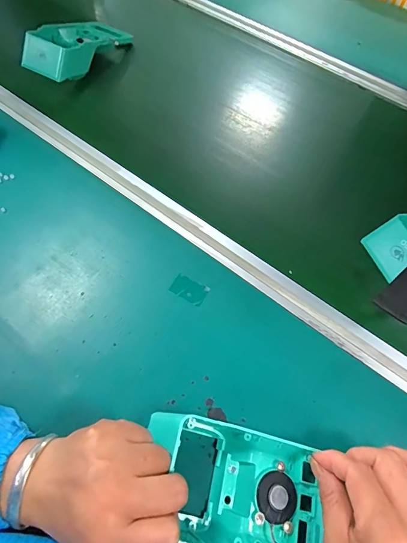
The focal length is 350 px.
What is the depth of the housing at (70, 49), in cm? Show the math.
Opposite edges: (22, 50), (132, 43)
True size ≈ 18.0 cm
Apparent size = √((132 − 22)² + (50 − 43)²) = 110 px
Depth = focal length × true size ÷ apparent size = 350 × 18.0 ÷ 110 = 57.3 cm
